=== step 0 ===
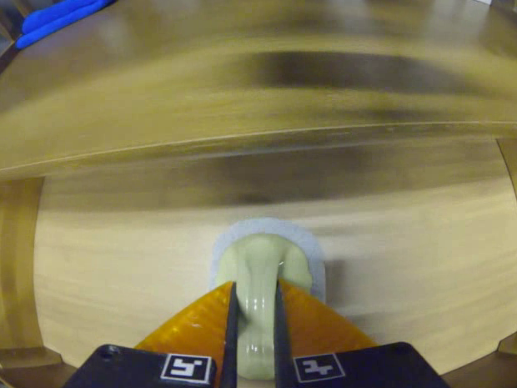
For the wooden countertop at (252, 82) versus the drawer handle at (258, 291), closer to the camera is the wooden countertop.
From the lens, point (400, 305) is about 0.16 m away.
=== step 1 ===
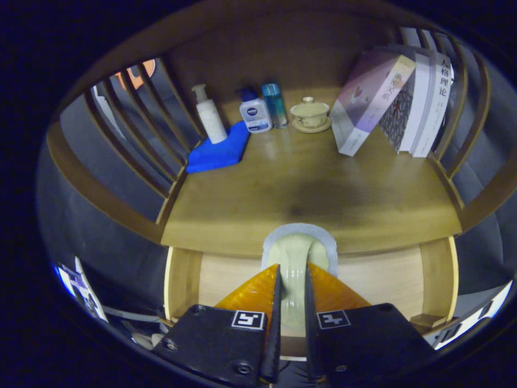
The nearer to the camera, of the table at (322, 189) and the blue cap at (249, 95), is the table.
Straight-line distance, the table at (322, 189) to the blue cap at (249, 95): 0.28 m.
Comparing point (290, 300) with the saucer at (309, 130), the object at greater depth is the saucer at (309, 130).
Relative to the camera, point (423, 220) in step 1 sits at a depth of 0.16 m.
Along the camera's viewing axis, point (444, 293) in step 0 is 0.15 m out.
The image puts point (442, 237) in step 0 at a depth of 0.16 m.
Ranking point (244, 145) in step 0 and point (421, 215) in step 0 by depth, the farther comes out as point (421, 215) in step 0.
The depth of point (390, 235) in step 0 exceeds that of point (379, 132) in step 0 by 0.09 m.
